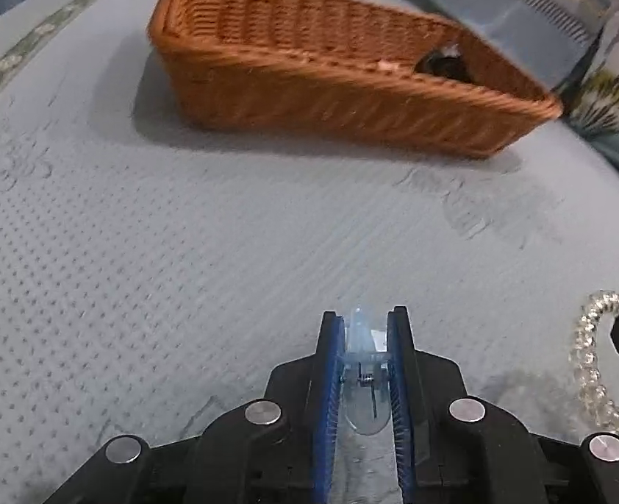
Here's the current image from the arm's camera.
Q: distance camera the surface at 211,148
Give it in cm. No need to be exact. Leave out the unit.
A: 26
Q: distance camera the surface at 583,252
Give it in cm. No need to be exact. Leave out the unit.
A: 26
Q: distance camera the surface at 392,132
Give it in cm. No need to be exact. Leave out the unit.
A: 28
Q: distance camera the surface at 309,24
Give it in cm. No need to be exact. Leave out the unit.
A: 36
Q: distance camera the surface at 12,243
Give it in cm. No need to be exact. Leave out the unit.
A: 17
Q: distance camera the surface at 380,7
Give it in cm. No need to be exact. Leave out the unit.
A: 37
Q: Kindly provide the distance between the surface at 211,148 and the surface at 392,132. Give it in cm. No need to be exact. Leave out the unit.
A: 12
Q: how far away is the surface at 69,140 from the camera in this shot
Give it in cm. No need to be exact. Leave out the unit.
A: 24
